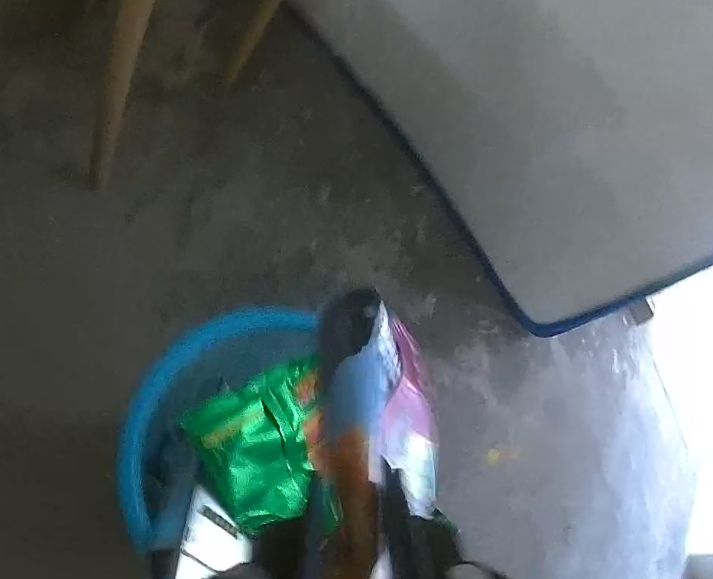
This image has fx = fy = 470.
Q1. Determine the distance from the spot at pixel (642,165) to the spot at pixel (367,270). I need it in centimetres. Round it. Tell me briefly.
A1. It's about 49 cm.

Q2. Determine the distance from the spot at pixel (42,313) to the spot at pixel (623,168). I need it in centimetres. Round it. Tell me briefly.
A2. It's about 86 cm.

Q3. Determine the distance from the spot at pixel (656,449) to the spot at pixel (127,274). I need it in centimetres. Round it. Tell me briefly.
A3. It's about 137 cm.

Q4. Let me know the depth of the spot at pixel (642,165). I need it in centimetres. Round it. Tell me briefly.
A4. Roughly 66 cm.

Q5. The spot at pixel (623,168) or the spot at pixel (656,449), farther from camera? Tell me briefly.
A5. The spot at pixel (656,449).

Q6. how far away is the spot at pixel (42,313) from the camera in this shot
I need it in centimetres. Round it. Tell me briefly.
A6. It's 45 cm away.

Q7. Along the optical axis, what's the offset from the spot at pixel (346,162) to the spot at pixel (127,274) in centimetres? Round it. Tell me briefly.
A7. Estimated -29 cm.

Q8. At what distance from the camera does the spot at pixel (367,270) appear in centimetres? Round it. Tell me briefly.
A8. Roughly 74 cm from the viewpoint.

